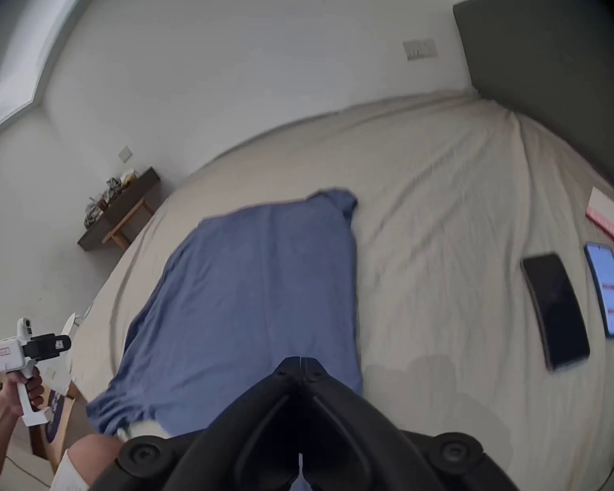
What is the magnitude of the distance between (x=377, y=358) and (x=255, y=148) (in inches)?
47.16

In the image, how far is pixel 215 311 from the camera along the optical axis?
1.232 ft

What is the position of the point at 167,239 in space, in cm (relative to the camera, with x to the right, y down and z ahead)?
(-53.9, -3.3, 76.7)

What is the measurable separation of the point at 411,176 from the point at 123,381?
779mm

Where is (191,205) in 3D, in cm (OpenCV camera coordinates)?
(-51.5, -18.9, 92.3)

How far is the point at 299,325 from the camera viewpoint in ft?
0.969

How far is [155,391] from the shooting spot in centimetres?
28.2

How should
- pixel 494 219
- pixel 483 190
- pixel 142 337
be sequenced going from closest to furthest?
pixel 494 219, pixel 483 190, pixel 142 337

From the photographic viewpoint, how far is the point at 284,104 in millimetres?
1144

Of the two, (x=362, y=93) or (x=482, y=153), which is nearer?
(x=482, y=153)

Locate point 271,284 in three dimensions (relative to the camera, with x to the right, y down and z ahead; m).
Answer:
(-0.060, 0.066, 0.375)

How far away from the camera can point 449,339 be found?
0.692 feet

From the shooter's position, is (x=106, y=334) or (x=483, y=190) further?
(x=106, y=334)

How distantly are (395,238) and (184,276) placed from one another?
0.480 meters

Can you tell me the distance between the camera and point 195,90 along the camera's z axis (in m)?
1.086

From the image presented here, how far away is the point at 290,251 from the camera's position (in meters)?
0.414

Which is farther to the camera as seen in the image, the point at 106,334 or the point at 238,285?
the point at 106,334

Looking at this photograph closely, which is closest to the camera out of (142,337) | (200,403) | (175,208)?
(200,403)

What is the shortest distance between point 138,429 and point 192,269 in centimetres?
38.7

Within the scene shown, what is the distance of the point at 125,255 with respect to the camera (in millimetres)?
954

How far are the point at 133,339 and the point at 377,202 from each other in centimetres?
63.4

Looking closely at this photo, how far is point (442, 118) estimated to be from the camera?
625 mm

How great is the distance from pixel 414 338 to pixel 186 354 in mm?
359
